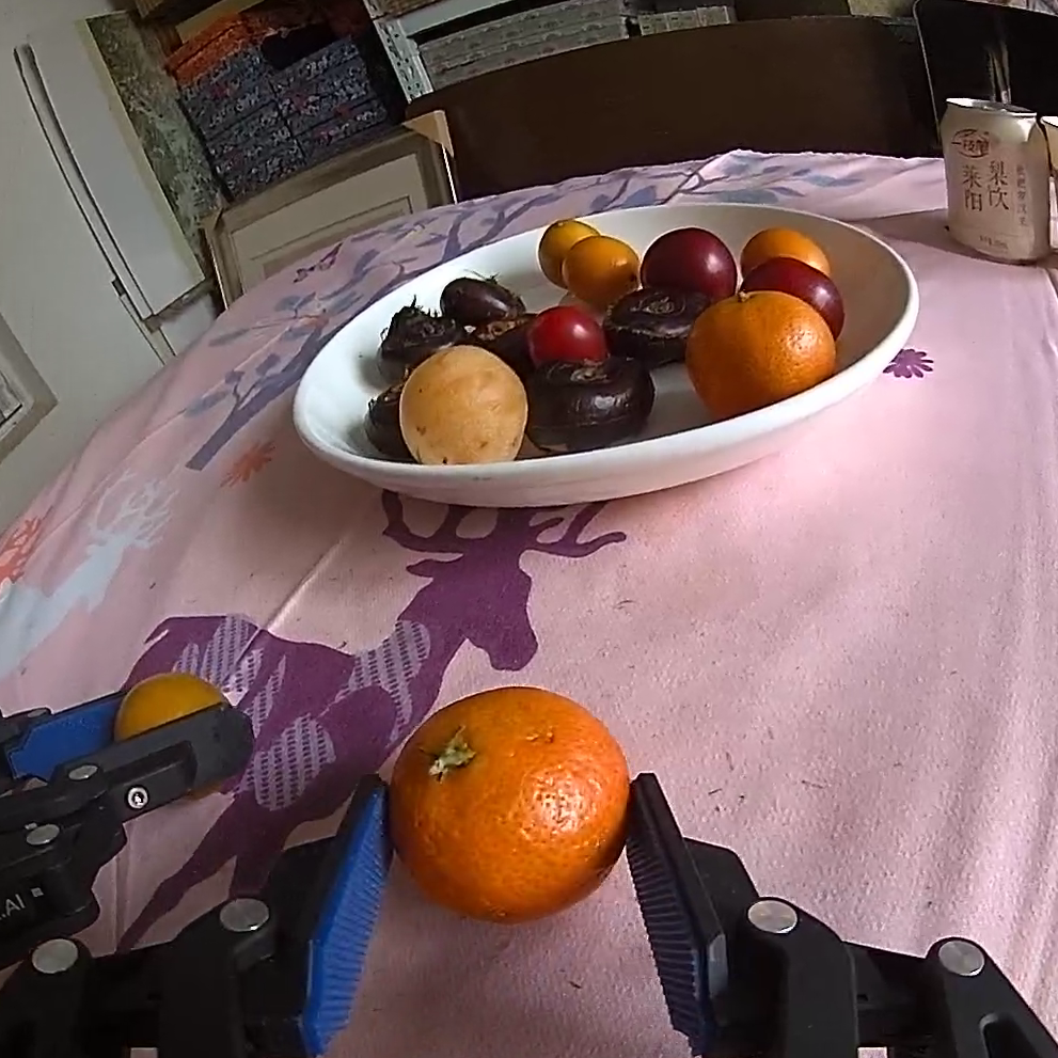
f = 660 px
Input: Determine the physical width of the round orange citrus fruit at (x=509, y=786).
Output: 4.0 cm
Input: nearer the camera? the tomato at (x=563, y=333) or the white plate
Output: The white plate
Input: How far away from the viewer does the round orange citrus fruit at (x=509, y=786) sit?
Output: 10.1 cm
